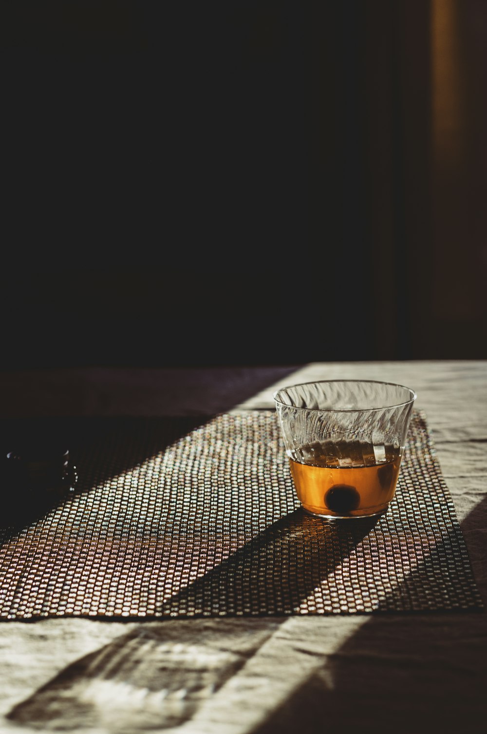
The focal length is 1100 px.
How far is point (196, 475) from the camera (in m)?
0.751
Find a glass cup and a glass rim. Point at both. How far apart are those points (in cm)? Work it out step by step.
Glass cup: pixel (345, 444), depth: about 69.0 cm
Glass rim: pixel (346, 410), depth: about 66.6 cm
Gap across the image: about 2.2 cm
Depth gap = 69.0 - 66.6 = 2.4 cm
Total distance = sqrt(gap across the image^2 + depth gap^2) = sqrt(2.2^2 + 2.4^2) = 3.3 cm
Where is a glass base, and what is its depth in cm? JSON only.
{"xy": [346, 516], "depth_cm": 67.0}
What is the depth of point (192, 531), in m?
0.666
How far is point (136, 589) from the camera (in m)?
0.604
